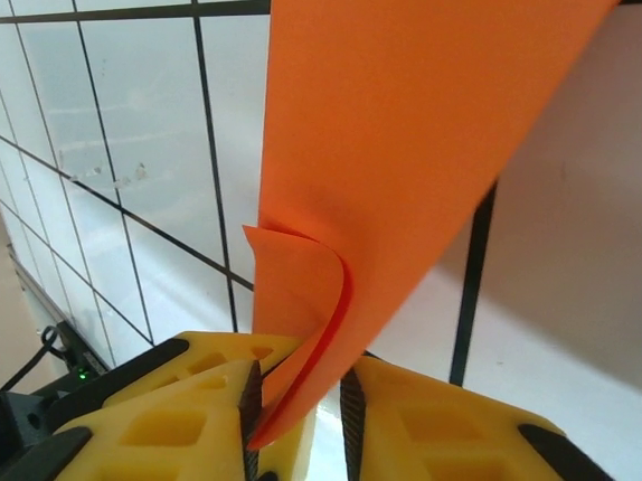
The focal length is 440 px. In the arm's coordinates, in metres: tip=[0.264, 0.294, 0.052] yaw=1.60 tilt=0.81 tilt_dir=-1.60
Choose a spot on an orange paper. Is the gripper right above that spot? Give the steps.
Orange paper: pixel (419, 56)
Where the gripper would land: (409, 300)
Gap right in the picture ≈ 0.002 m
Gap up in the picture ≈ 0.062 m
Picture right, in the arm's axes = (cos(yaw), sin(yaw)) = (cos(1.60), sin(1.60)) = (-0.029, 1.000)
Picture up, in the arm's axes = (-sin(yaw), cos(yaw)) = (-1.000, -0.029)
Move = gap right × picture right + gap up × picture up = 0.002 × (-0.029, 1.000) + 0.062 × (-1.000, -0.029) = (-0.062, 0.000) m
Target = tip + move = (0.264, 0.294) + (-0.062, 0.000) = (0.202, 0.294) m
Length of the move = √((-0.062)² + 0.000²) = 0.062 m
Lined up (within 0.02 m)? 0.062 ≥ 0.02, so no
